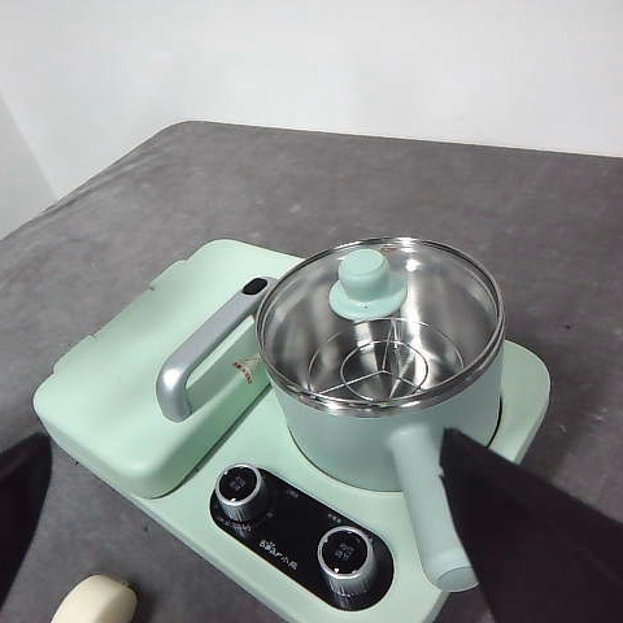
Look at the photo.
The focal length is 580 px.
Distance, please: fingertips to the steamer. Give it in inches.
From the fingertips, the distance to the steamer comes to 11.4 inches.
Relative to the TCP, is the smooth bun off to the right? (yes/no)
no
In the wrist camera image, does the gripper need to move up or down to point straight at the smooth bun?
To line up on the smooth bun, the camera view shows the gripper should go down.
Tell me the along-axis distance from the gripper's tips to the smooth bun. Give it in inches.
For the fingertips to be even with the smooth bun, the arm must advance 7.7 inches.
